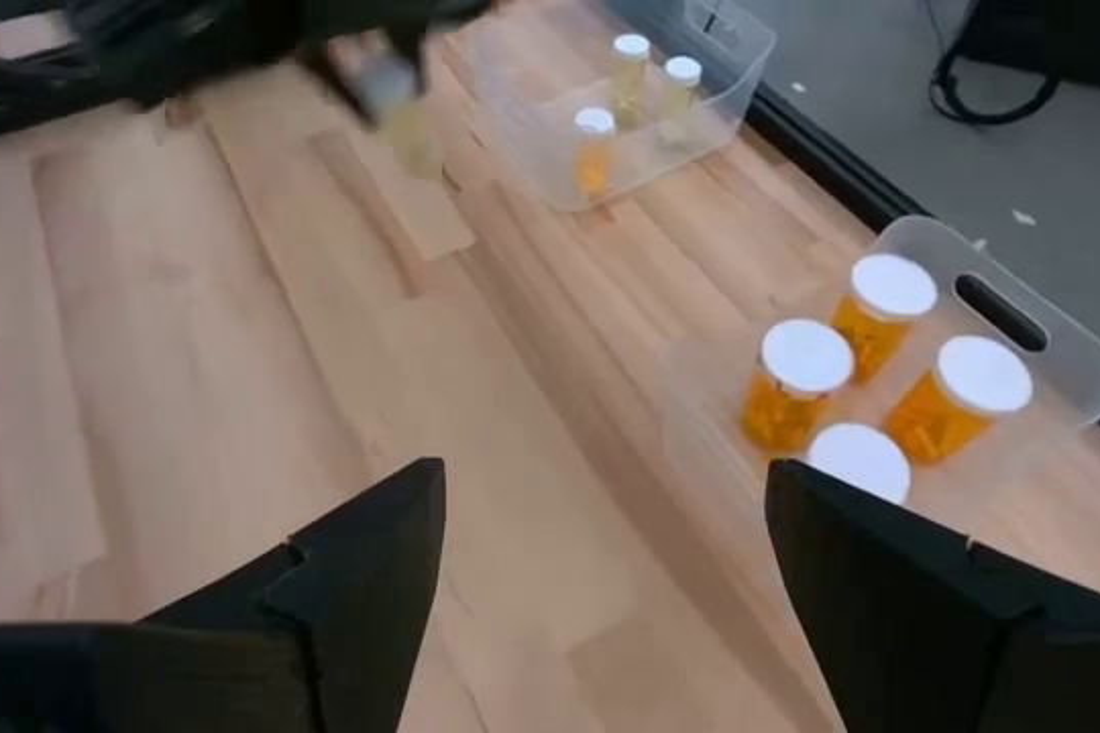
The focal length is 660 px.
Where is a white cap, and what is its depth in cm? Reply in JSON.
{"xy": [852, 455], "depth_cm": 30.3}
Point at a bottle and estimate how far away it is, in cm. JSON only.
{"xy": [593, 121], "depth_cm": 44.3}
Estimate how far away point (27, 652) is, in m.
0.034
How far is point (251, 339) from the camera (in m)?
0.428
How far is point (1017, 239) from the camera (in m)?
1.689
